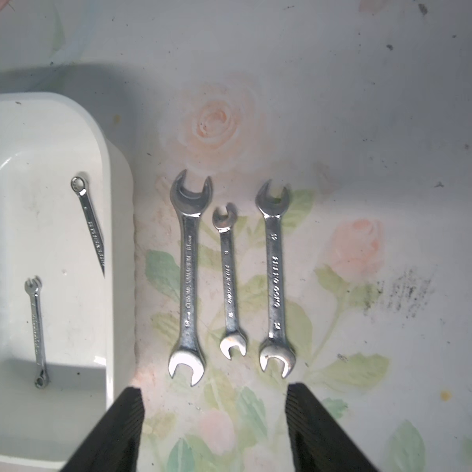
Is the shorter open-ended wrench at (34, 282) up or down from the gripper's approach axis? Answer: down
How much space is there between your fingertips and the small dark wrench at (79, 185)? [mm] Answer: 218 mm
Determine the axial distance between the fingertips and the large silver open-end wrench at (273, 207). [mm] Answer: 147 mm
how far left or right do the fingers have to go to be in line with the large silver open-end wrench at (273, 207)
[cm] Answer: right: 5.5 cm
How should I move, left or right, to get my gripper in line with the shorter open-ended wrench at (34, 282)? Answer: left
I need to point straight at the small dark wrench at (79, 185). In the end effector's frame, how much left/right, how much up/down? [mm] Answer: left: 120 mm and up: 20 mm
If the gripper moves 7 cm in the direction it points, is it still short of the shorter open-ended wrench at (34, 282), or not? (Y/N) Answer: Y
